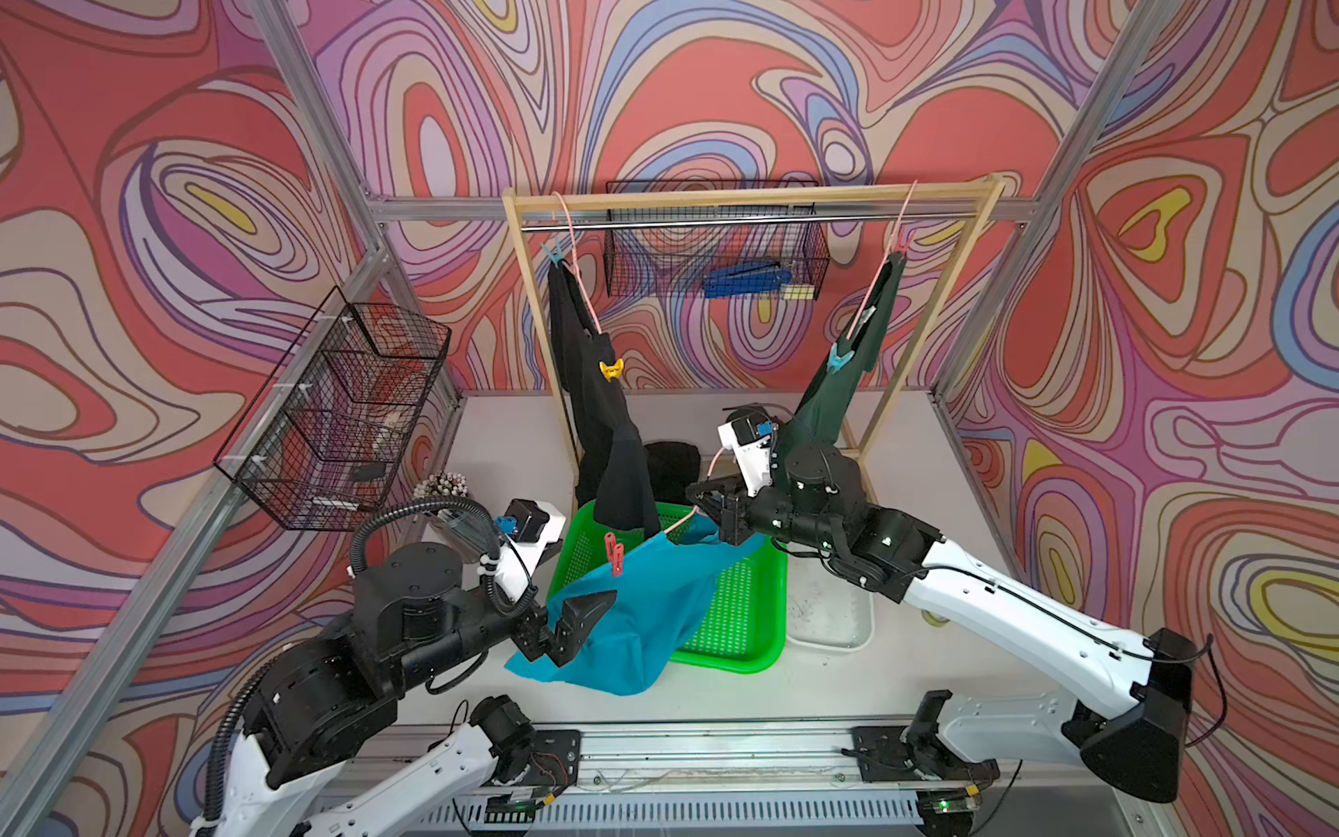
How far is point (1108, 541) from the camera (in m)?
0.788
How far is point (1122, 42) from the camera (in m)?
0.732
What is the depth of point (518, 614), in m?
0.473
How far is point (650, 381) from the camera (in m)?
1.254
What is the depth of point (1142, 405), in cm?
72.7
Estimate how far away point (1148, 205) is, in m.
0.719
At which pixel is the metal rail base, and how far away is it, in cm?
(674, 780), 74.3 cm
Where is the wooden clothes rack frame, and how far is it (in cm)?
(516, 201), 60.6 cm
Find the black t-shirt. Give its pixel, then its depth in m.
(618, 478), 0.681 m
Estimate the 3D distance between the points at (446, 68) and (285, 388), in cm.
53.1
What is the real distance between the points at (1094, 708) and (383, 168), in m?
1.174
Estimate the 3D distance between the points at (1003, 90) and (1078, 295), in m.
0.345
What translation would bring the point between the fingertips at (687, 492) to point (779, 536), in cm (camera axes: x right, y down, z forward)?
10.2, 4.0, -9.3
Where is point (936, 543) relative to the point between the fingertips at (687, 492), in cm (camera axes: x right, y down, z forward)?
24.0, 3.3, -17.3
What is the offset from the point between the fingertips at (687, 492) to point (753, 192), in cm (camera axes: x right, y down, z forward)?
7.9, -37.2, -5.2
